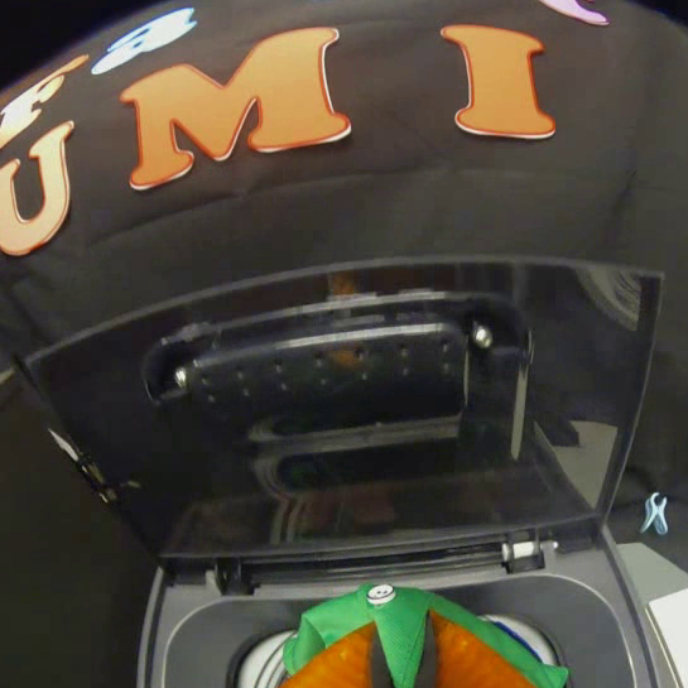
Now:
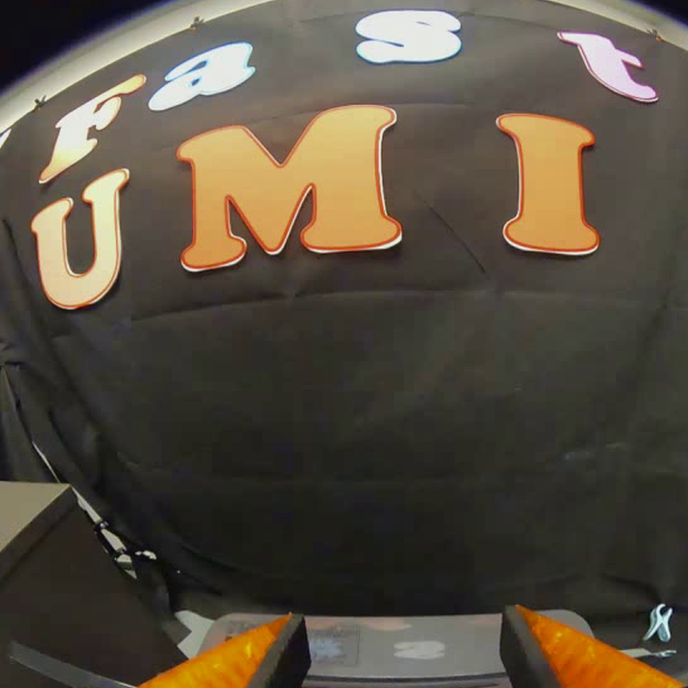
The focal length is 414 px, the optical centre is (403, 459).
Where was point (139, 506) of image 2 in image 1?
[112, 438]
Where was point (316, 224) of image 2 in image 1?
[262, 127]
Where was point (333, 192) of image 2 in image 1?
[278, 100]
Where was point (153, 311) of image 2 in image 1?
[104, 233]
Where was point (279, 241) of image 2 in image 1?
[227, 148]
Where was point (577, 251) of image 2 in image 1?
[533, 135]
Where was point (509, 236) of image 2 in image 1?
[461, 122]
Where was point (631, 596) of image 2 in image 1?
[624, 482]
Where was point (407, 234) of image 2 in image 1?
[356, 126]
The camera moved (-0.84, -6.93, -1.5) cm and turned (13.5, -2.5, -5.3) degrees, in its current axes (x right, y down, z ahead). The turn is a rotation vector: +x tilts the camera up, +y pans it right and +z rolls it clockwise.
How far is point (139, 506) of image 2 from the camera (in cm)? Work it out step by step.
Same point in image 1: (112, 438)
Lens distortion: too large to triangulate
Depth ≈ 98.9 cm
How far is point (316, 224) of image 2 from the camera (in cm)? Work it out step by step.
Same point in image 1: (262, 127)
Lens distortion: too large to triangulate
Depth ≈ 54.9 cm
